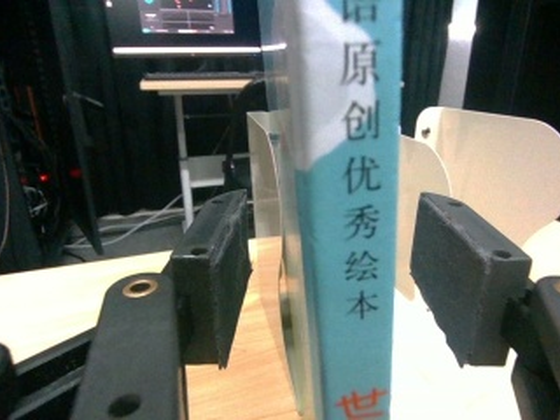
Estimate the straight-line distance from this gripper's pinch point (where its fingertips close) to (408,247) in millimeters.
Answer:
214

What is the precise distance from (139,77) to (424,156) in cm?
187.3

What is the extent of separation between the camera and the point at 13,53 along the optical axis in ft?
5.318

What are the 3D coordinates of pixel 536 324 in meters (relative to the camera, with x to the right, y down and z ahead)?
(0.046, 0.020, 0.065)

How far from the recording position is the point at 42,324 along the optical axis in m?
0.332

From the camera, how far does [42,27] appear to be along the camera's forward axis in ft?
4.981

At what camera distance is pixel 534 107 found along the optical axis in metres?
1.167

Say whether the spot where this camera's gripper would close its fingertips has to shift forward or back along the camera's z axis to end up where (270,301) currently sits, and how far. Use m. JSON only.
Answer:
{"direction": "forward", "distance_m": 0.188}

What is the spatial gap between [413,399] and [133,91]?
1950 mm

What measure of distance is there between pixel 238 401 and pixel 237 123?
43.30 inches

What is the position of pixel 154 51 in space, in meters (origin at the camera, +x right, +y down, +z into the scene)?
(-0.524, -0.667, 1.620)

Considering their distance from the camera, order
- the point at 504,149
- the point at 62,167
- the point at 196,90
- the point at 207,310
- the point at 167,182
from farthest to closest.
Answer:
the point at 167,182 → the point at 62,167 → the point at 196,90 → the point at 504,149 → the point at 207,310

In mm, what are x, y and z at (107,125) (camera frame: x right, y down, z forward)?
(-834, -412, 1879)

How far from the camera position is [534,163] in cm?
25.1

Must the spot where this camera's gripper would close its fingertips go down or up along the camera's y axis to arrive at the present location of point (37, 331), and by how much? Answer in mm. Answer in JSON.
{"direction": "down", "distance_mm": 94}

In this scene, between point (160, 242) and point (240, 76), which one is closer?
point (240, 76)

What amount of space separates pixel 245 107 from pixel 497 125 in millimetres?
997

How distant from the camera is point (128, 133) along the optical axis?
1.939 m

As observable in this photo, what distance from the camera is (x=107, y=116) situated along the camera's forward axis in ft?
6.123

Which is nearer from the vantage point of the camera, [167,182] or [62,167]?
[62,167]

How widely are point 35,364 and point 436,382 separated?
0.262 metres

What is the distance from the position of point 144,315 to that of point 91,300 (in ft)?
1.131

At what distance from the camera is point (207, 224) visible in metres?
0.089

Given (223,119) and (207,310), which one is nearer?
(207,310)

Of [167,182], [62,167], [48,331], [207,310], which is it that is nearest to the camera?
[207,310]

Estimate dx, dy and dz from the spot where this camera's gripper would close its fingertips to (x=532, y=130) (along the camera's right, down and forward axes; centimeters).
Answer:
(15.8, -6.2, 13.7)

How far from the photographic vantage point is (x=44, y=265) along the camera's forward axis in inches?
58.99
